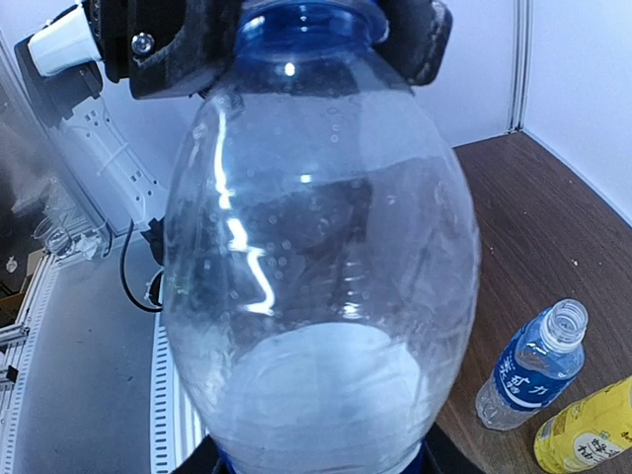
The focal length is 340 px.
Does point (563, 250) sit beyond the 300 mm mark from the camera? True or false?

True

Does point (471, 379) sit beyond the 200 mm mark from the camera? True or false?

True

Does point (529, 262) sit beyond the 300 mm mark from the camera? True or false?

True

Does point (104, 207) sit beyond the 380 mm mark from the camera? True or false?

True

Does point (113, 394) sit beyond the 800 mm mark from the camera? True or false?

False

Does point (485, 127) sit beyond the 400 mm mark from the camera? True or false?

True

